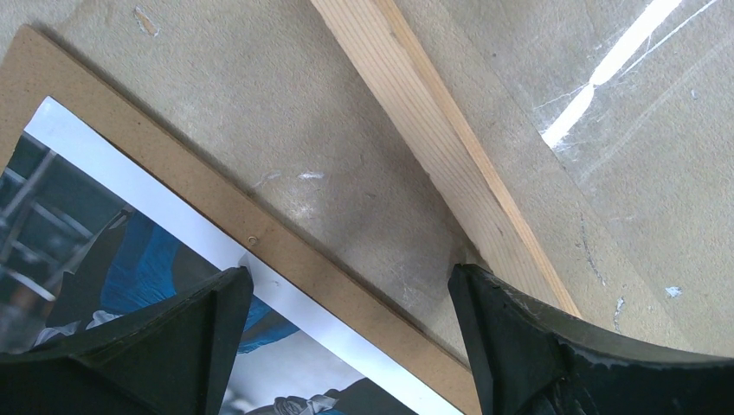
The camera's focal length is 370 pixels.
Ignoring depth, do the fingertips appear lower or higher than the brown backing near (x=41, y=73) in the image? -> Lower.
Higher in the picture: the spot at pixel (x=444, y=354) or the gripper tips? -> The gripper tips.
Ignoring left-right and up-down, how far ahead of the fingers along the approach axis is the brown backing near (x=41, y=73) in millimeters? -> 37 millimeters.
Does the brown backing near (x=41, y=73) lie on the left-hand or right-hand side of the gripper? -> Left.
